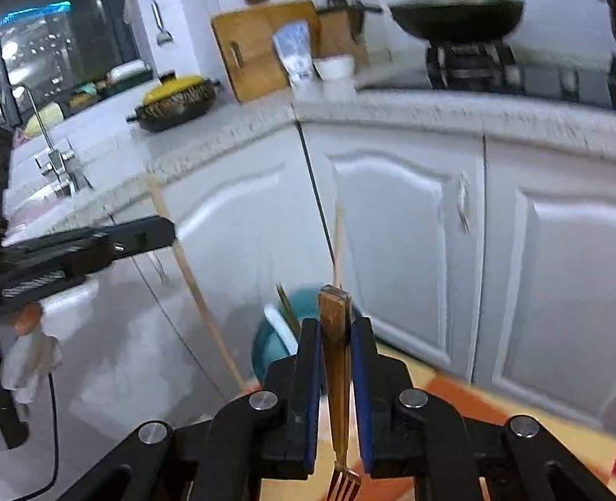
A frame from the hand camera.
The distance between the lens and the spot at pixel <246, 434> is 7.3 centimeters.
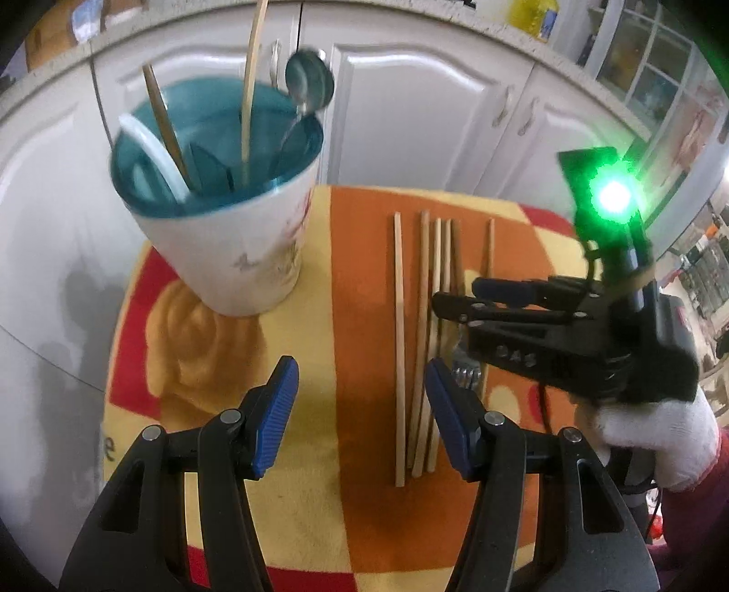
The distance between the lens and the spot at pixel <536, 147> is 50.9 centimeters.
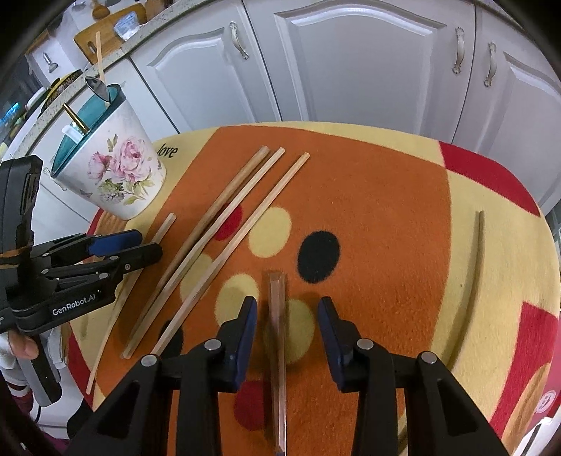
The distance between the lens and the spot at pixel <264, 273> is 14.5 centimeters.
